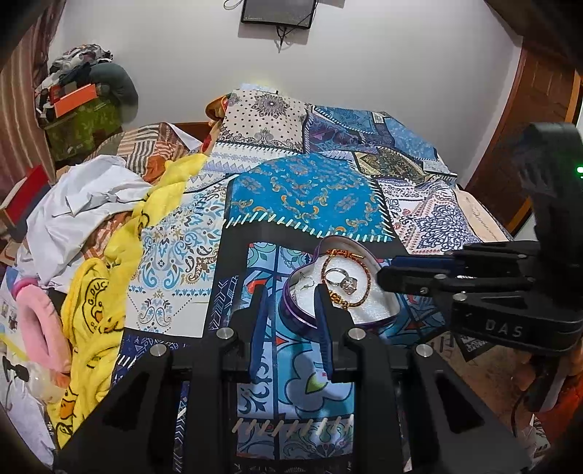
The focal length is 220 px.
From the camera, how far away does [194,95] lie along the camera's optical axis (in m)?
1.155

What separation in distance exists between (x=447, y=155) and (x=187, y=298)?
2241 mm

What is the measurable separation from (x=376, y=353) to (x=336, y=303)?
11.3 cm

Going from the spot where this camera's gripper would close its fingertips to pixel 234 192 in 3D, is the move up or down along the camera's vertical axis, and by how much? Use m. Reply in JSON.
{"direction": "up", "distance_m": 0.087}

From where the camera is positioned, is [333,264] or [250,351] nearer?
[250,351]

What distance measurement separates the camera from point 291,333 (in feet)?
0.557

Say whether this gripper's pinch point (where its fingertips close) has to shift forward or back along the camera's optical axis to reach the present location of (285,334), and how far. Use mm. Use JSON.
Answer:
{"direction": "forward", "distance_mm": 38}

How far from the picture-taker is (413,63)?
1038 millimetres

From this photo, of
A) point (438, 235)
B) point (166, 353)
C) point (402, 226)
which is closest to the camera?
point (166, 353)

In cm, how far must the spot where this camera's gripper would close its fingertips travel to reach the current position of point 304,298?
5.0

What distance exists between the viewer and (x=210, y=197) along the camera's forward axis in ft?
0.847

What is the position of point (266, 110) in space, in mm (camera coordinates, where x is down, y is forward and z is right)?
(-332, 530, -68)

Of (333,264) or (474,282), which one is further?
(333,264)

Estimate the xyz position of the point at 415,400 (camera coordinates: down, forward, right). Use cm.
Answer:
(5.0, 4.6, 3.7)

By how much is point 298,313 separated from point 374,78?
1595mm

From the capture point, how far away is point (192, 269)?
222 millimetres

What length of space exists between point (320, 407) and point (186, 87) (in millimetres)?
1616

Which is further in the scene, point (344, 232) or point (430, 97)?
point (430, 97)

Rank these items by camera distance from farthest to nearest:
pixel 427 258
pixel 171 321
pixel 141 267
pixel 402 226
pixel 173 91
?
pixel 173 91 > pixel 402 226 > pixel 141 267 > pixel 171 321 > pixel 427 258

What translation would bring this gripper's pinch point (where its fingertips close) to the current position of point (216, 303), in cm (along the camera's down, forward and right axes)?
(2.7, 5.8, -6.8)

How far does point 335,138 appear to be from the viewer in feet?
2.099

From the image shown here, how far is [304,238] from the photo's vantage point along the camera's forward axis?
245 millimetres

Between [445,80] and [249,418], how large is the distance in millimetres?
2024

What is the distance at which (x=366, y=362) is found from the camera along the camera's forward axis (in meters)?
0.060

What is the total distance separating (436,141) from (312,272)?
1.984m

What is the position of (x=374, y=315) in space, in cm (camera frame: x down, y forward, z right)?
(6.8, 17.2, 7.0)

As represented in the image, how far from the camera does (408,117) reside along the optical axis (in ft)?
4.504
